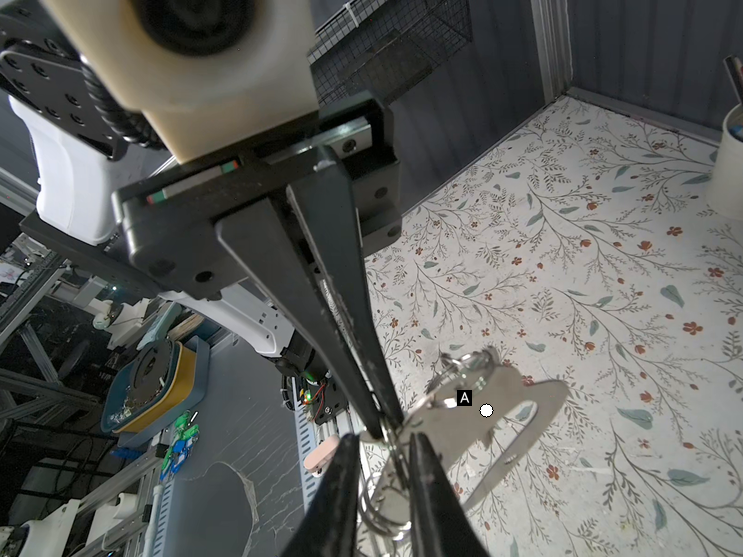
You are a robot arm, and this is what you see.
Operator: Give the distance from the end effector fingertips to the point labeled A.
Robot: 0.034 m
